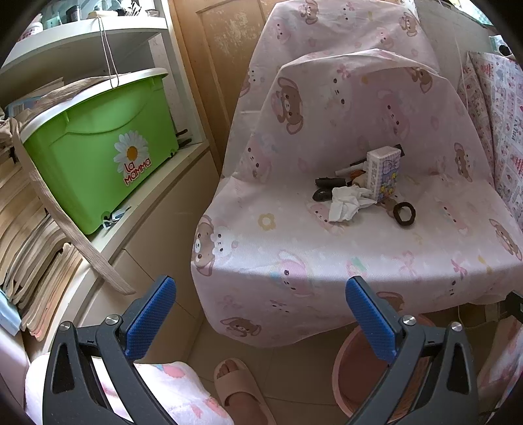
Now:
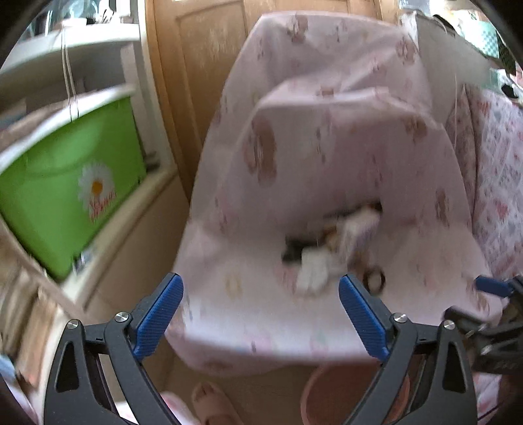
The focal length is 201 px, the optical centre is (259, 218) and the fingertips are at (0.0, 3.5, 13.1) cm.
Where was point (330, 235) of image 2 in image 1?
[357, 177]
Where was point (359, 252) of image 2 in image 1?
[386, 191]
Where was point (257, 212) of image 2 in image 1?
[288, 158]
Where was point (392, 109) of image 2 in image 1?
[396, 59]
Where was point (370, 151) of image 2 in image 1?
[384, 98]
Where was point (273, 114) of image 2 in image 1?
[295, 70]
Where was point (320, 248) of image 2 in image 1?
[349, 187]
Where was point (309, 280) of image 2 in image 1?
[340, 211]
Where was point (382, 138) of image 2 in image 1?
[393, 86]
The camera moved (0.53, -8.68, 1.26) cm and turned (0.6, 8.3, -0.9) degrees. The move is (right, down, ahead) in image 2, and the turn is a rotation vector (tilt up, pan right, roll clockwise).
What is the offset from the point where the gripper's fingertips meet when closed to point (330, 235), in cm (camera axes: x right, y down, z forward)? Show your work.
Match in image 1: (357, 177)
Lens distortion: too large to triangulate
Estimated depth ≈ 29.3 cm
Right of the camera ≈ 10.8 cm
Down from the camera ≈ 2.7 cm
From the fingertips = (right, down, depth) - fingertips = (10.8, 2.7, 29.3) - (0.0, 3.5, 13.1) = (10.8, -0.8, 16.2) cm
Would the fingertips close on that exact spot? no
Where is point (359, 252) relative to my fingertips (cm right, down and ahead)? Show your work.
Match in image 1: (386, 191)
Lens distortion: too large to triangulate
Estimated depth ≈ 25.5 cm
Right of the camera ≈ 14.0 cm
Down from the camera ≈ 4.9 cm
From the fingertips = (right, down, depth) - fingertips = (14.0, 4.9, 25.5) - (0.0, 3.5, 13.1) = (14.0, 1.4, 12.4) cm
Would the fingertips close on that exact spot? no
